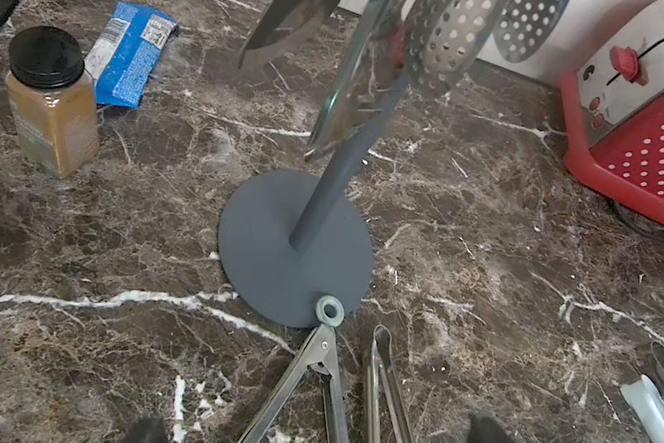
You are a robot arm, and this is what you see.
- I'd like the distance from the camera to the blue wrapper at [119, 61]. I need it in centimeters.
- Roughly 43.8 cm.
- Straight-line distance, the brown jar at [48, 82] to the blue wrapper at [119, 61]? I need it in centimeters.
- Roughly 14.1 cm.
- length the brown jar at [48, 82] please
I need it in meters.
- Roughly 0.106 m.
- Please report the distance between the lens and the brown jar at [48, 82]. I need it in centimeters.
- Roughly 30.4 cm.
